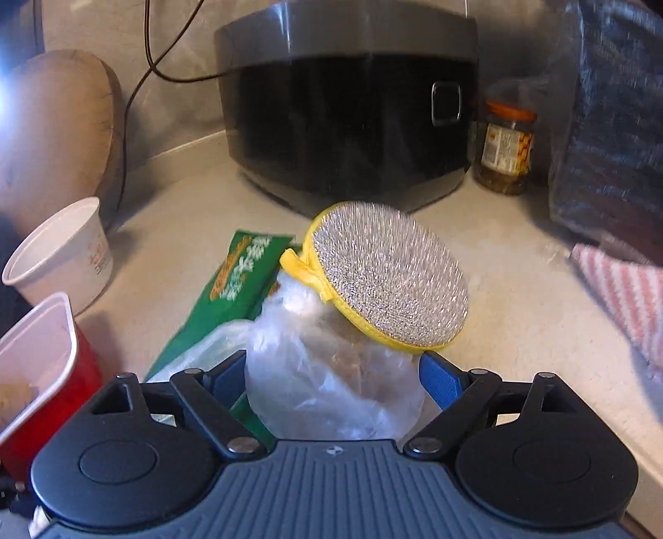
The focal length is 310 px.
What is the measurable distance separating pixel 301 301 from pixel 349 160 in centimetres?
17.1

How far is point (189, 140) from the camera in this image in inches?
18.70

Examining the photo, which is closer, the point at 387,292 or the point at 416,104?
the point at 387,292

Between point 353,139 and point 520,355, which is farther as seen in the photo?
point 353,139

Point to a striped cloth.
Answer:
(622, 290)

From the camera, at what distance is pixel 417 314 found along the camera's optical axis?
0.139 m

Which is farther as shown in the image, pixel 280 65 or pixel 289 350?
pixel 280 65

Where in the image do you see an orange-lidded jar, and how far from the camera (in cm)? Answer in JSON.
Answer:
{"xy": [506, 149], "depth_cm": 31.4}

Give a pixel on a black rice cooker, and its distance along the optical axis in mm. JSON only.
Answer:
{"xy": [348, 116], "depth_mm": 237}

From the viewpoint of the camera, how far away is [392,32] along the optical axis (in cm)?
18.7

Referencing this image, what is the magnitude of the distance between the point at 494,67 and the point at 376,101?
31.4 centimetres

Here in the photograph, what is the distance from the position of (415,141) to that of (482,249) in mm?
119

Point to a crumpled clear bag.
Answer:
(327,373)

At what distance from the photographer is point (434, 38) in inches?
7.88

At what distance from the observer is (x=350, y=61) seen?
202mm

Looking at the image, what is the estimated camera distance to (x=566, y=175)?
22.3 cm

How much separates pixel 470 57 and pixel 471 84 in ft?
0.103

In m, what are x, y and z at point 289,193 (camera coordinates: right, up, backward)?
(-0.049, 0.091, -0.314)

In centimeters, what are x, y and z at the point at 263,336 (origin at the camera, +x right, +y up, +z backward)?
(-2.9, -2.3, -12.1)

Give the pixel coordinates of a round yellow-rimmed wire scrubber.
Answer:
(390, 274)

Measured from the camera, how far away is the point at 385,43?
0.632 feet

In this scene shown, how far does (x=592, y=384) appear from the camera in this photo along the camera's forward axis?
151 millimetres
